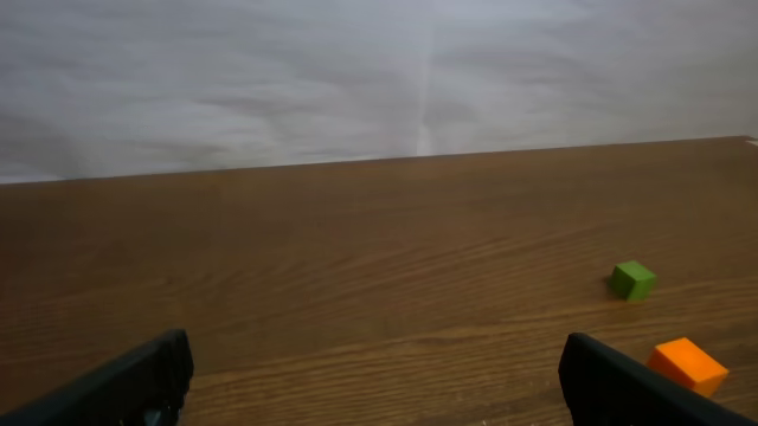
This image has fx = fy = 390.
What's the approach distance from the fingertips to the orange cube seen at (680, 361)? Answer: 0.104 m
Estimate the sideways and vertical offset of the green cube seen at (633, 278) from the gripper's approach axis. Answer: 0.239 m right, 0.147 m down
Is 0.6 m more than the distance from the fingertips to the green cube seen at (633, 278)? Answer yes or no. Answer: yes
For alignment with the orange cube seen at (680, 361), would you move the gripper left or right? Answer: right
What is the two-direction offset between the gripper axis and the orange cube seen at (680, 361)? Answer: 0.177 m right, 0.104 m down
